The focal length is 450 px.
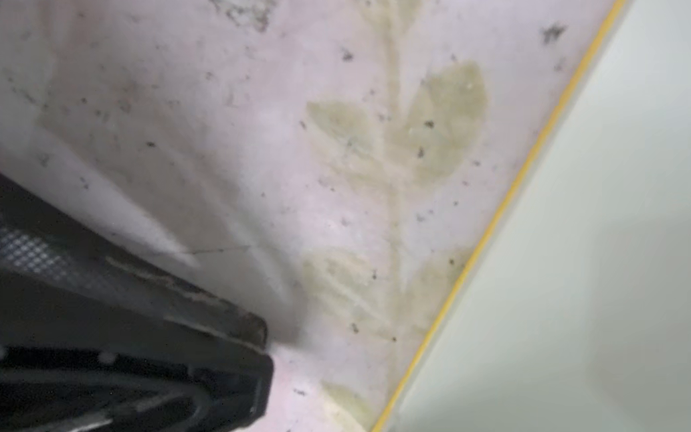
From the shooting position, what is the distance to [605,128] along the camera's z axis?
7.1 cm

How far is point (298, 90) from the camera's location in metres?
0.091

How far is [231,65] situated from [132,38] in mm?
24

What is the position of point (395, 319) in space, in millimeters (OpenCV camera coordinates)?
(12, 21, 100)

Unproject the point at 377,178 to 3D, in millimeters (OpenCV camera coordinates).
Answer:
(7, -7, 91)

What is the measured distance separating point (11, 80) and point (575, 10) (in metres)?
0.126

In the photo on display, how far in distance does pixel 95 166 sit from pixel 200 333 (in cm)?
5.2

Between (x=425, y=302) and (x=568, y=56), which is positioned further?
(x=425, y=302)

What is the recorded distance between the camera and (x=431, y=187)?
88 mm

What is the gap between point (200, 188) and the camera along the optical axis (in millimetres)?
107

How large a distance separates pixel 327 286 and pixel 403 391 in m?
0.029

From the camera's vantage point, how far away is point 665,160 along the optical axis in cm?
6.9

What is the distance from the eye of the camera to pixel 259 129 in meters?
0.097

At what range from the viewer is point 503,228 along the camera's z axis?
0.273 ft

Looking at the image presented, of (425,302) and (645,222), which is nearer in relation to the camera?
(645,222)

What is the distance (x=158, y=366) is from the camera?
88mm

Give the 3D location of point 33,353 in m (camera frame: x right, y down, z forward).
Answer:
(-0.049, 0.020, 0.076)

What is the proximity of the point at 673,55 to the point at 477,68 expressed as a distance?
30mm

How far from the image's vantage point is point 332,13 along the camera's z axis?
8.4 cm

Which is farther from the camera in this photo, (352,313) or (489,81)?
(352,313)

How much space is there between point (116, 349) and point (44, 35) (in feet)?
0.236
